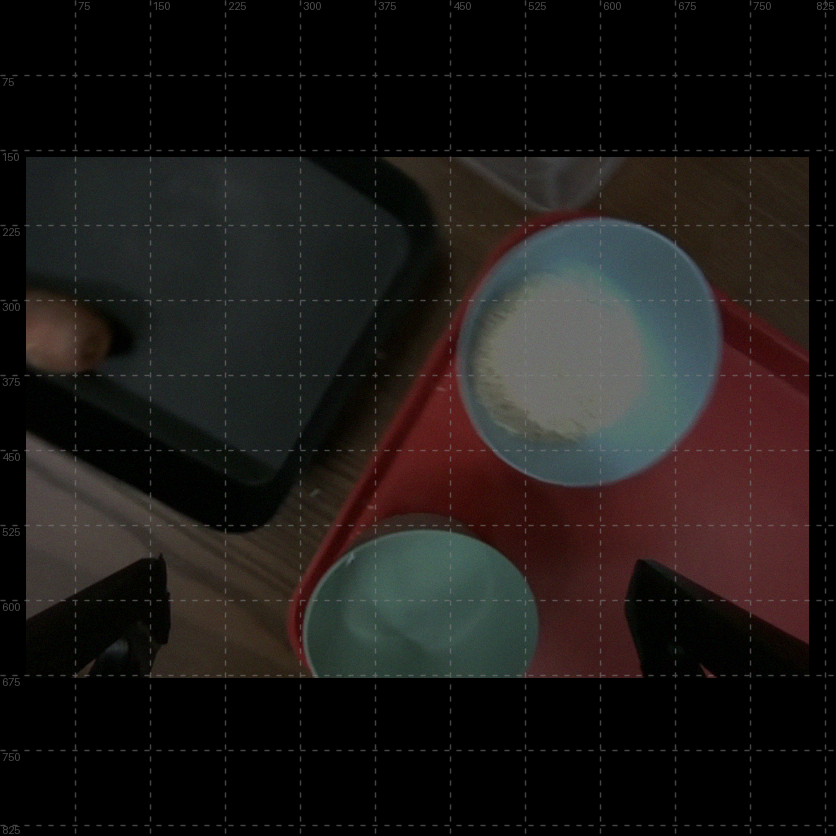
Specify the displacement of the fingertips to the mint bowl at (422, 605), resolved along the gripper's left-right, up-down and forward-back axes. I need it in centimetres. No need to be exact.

right 1 centimetre, down 16 centimetres, forward 14 centimetres

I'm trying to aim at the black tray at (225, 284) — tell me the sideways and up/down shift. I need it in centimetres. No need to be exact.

left 9 centimetres, up 3 centimetres

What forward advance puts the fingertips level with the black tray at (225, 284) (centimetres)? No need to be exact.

17 centimetres

